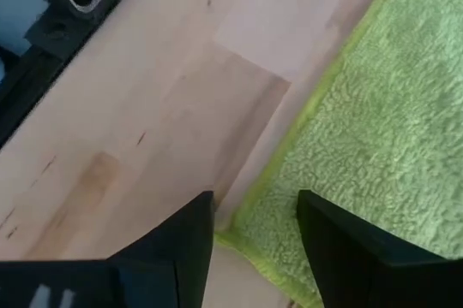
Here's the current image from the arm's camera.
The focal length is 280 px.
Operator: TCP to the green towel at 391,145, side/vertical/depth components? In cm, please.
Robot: 5.6 cm to the right, 1.9 cm up, 1.2 cm forward.
